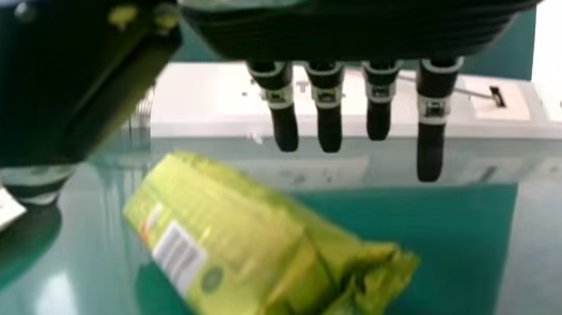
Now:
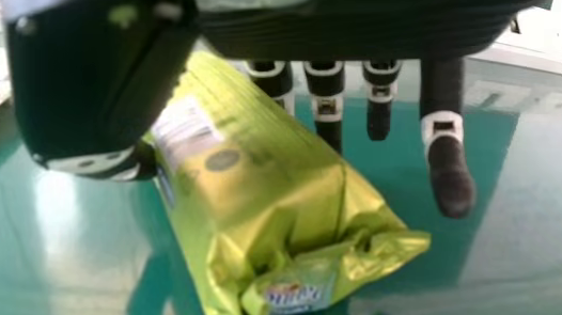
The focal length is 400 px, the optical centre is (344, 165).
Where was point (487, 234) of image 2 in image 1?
[505, 306]
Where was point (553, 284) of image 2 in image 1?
out of view
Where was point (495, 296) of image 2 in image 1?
out of view
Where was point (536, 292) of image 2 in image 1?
out of view
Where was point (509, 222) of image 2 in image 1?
[525, 291]
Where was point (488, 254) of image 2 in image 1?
out of view
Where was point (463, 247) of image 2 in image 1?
out of view
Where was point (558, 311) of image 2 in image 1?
out of view
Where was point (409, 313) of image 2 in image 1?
out of view
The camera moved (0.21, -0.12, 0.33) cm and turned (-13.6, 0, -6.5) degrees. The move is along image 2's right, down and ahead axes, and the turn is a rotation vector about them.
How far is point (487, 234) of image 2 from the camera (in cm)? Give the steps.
In image 1: (505, 306)
Lens distortion: too large to triangulate
Estimated depth ≈ 16.2 cm
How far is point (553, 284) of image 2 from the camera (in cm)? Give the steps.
In image 1: out of view, so can't triangulate
Estimated depth ≈ 14.2 cm
